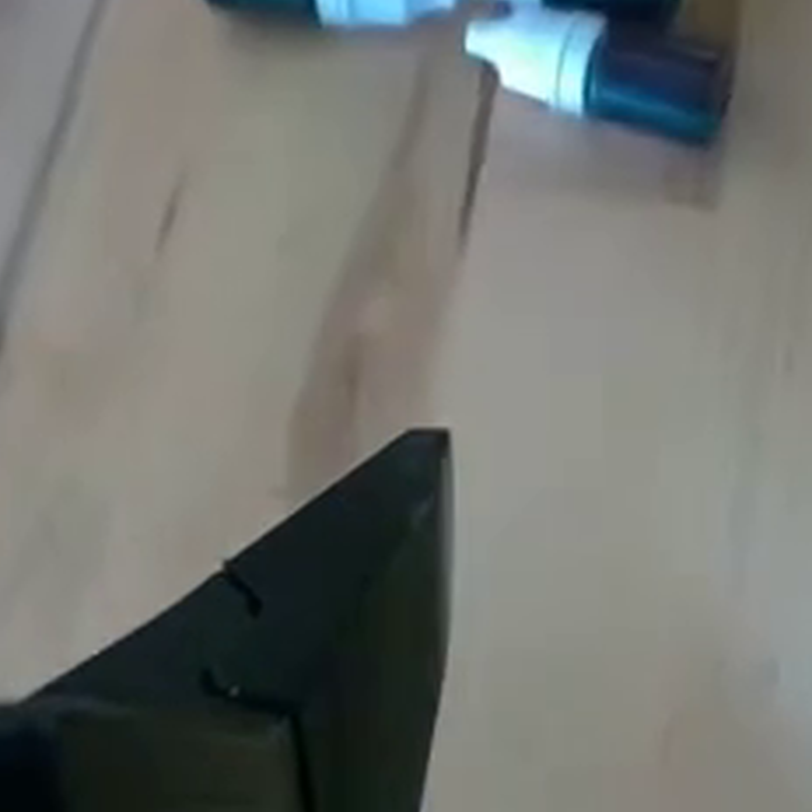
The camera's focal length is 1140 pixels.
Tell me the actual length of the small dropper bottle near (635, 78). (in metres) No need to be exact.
approximately 0.05 metres

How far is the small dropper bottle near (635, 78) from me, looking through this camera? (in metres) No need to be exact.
approximately 0.20 metres

